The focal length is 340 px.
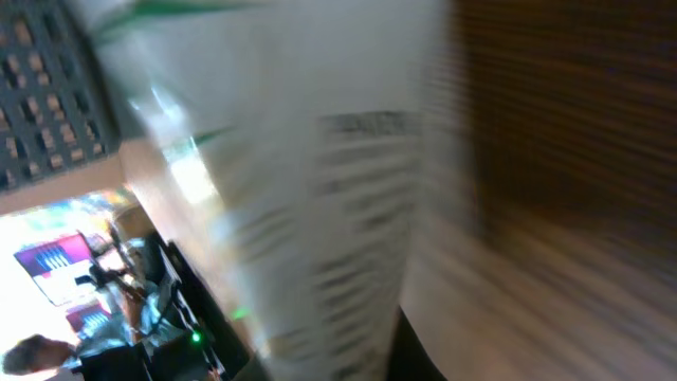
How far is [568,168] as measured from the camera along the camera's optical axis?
75mm

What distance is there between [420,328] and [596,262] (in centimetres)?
7.4

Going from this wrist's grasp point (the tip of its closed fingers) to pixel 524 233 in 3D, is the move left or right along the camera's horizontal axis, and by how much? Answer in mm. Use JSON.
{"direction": "right", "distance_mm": 49}

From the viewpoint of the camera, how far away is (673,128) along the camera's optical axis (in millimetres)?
60

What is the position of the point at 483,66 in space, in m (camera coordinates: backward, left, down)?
(-0.082, -0.036, -0.030)

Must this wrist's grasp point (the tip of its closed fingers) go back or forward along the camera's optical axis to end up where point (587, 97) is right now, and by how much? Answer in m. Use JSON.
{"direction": "back", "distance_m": 0.026}

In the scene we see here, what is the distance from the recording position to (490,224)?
0.095 m

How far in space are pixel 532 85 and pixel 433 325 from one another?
3.61 inches

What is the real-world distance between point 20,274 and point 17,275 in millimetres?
15

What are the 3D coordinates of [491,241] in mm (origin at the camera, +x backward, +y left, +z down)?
(-97, -44, 15)

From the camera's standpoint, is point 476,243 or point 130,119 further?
point 130,119

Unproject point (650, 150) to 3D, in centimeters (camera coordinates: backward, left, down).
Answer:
(-6.4, -5.9, -0.7)

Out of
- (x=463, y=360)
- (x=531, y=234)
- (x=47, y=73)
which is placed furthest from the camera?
(x=47, y=73)

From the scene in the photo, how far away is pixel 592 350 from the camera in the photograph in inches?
3.32

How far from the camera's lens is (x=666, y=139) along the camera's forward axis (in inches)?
2.42

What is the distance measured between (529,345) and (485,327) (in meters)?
0.037

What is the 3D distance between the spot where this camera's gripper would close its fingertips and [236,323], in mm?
349

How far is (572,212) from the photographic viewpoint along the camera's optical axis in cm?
7.8

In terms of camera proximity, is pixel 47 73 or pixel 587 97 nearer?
pixel 587 97

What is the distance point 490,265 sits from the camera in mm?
100

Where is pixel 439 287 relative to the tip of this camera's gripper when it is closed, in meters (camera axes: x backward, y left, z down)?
(-0.024, -0.036, -0.001)

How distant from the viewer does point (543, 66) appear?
0.073 metres

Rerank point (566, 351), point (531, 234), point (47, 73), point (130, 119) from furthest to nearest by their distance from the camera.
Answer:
point (130, 119)
point (47, 73)
point (531, 234)
point (566, 351)

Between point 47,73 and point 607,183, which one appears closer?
point 607,183

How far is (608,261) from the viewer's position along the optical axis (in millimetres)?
75

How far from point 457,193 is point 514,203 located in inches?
0.65
